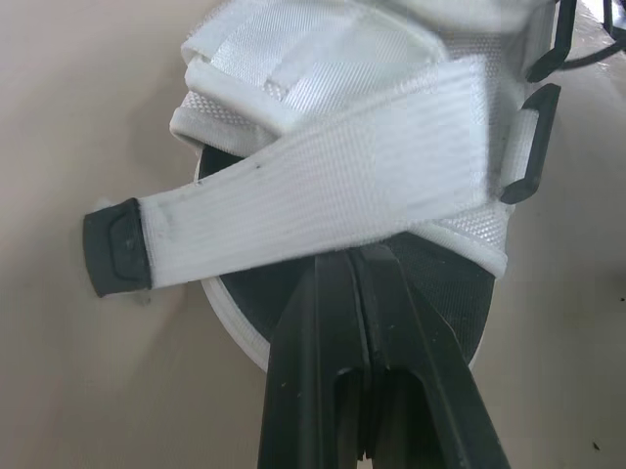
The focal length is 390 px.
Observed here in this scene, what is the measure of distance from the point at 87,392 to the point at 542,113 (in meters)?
0.127

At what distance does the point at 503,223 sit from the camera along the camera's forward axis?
4.07 inches

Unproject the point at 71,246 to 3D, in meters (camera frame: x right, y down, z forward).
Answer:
(-0.074, 0.004, 0.116)

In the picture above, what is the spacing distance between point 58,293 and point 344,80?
0.099 meters

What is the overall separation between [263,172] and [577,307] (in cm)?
10.9

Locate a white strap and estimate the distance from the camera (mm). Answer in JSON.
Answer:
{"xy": [322, 195], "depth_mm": 85}

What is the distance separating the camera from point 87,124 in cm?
14.2

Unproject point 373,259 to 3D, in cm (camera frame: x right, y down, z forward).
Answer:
(1.1, 0.5, 7.6)

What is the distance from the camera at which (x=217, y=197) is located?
9.8 centimetres

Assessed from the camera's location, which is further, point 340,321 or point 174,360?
point 174,360

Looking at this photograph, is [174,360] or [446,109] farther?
[174,360]

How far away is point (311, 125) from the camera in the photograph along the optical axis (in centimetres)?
8.7

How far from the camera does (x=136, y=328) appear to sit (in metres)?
0.105

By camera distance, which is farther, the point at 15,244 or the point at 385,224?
the point at 15,244

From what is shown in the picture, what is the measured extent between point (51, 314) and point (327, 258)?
0.082 m

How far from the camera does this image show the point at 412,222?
0.270 ft

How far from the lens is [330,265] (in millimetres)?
74

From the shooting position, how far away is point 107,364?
99mm
